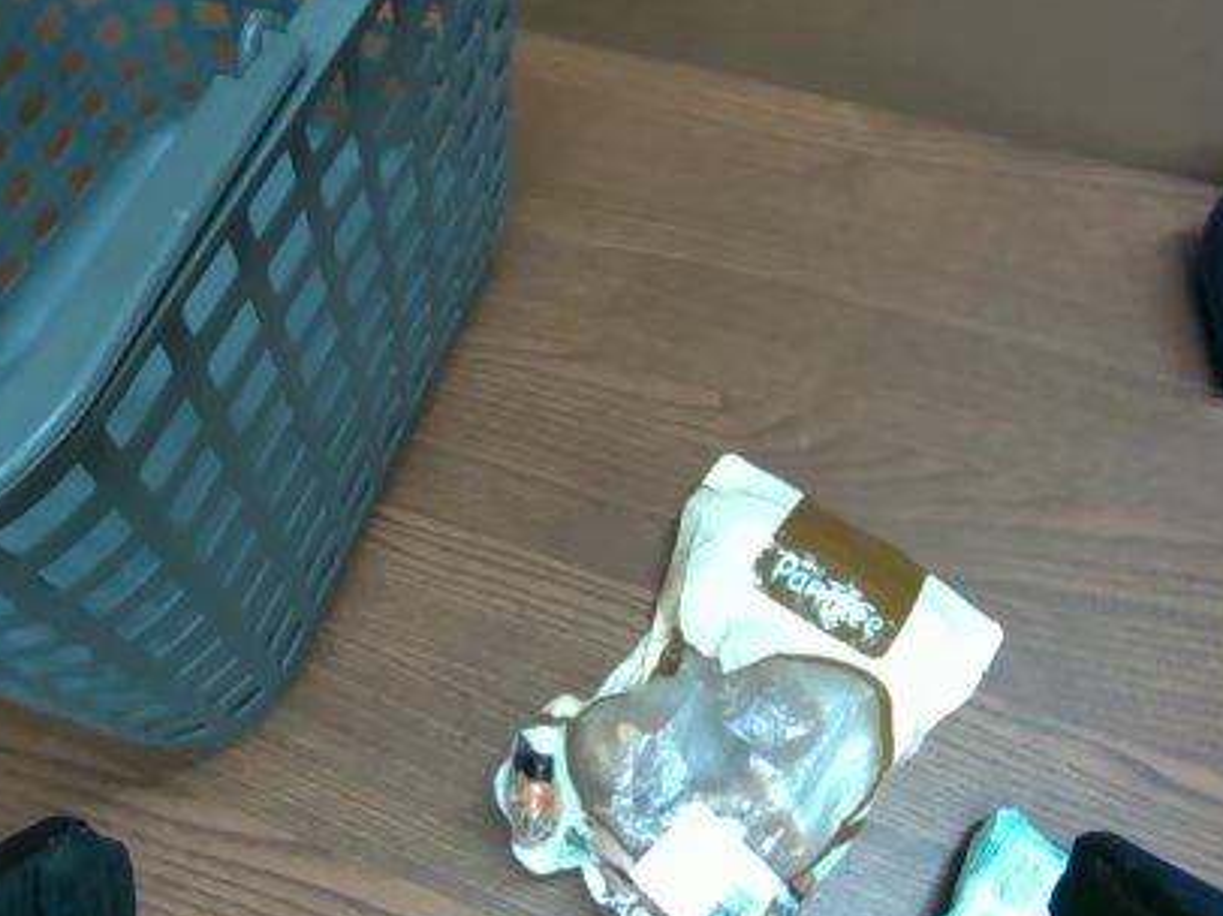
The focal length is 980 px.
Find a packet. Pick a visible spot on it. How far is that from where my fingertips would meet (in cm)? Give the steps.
Where the fingertips would meet: pixel (572, 876), depth ≈ 9.5 cm
Packet: pixel (688, 784), depth ≈ 38.7 cm
Forward = object depth − fingertip depth = 38.7 − 9.5 = 29.2 cm
Right of the fingertips ≈ 4.3 cm
Down from the fingertips ≈ 6.7 cm
Straight-line distance = √(forward² + right² + down²) = √(29.2² + 4.3² + 6.7²) = 30.3 cm
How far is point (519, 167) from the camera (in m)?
0.61
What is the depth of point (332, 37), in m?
0.26
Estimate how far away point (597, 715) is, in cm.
40.4
